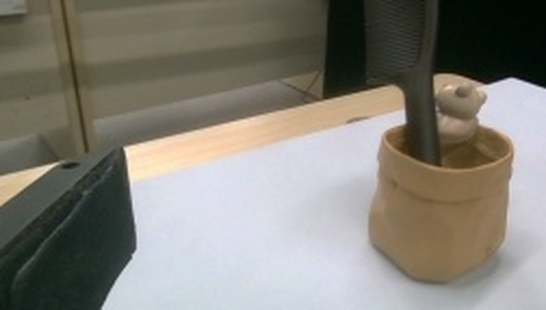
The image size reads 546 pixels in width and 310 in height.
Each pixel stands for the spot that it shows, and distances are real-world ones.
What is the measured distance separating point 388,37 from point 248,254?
0.529 feet

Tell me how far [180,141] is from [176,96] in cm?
116.9

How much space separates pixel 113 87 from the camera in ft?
4.817

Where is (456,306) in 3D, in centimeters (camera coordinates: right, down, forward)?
(10.1, 8.4, 25.7)

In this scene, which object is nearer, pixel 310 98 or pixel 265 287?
pixel 265 287

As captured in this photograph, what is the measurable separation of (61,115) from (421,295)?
133.6cm

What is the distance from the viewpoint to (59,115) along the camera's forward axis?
1.389 m

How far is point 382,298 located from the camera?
0.860ft

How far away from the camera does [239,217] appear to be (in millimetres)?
326

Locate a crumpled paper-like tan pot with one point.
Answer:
[440,200]

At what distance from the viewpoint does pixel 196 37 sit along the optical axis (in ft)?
5.086

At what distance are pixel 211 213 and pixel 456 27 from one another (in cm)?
92.1

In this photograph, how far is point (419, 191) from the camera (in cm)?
24.5

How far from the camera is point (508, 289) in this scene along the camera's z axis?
0.268 metres

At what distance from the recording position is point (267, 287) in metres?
0.270

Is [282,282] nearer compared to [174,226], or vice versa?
[282,282]

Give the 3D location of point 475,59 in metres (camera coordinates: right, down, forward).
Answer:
(0.442, -0.207, 0.988)

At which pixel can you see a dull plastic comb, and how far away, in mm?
[401, 9], 281 mm

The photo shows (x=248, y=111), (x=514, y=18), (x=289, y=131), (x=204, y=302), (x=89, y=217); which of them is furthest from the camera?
(x=248, y=111)
